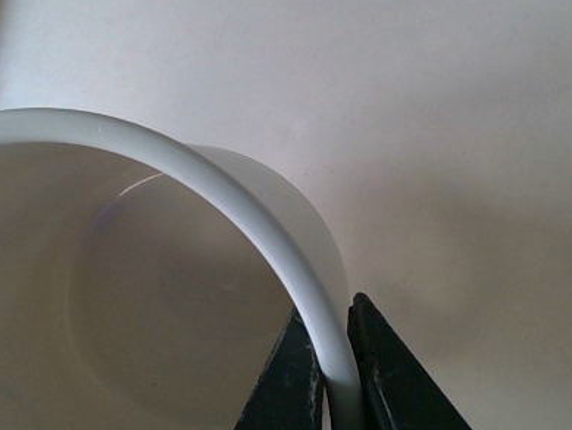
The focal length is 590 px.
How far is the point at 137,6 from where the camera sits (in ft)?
0.749

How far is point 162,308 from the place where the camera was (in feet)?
0.566

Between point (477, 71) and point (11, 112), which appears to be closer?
point (11, 112)

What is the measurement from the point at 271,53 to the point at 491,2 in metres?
0.079

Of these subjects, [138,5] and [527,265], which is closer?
[527,265]

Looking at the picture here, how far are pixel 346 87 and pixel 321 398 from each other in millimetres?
147

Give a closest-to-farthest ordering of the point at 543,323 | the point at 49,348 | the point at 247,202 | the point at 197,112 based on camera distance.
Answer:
the point at 247,202
the point at 49,348
the point at 543,323
the point at 197,112

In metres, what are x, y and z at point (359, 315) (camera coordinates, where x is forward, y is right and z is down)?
(0.092, 0.011, 0.015)

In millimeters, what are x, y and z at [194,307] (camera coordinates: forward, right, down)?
(173, -27, 27)

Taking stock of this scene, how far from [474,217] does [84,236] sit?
0.402 feet

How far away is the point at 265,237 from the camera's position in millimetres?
79

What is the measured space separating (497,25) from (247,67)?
0.089m

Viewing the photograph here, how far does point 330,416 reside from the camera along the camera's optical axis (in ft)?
0.264

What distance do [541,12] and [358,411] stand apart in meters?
0.164

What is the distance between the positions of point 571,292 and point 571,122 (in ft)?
0.178

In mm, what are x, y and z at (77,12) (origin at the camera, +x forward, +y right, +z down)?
(235, -86, -83)

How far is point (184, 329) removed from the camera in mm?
173

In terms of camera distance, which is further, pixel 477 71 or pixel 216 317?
pixel 477 71

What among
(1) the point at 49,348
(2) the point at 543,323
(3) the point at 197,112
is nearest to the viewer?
(1) the point at 49,348

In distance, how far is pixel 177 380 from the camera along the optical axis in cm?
16.9

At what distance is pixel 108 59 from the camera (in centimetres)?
23.0

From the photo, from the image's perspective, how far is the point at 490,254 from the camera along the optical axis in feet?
0.630

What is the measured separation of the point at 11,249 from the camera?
137 mm
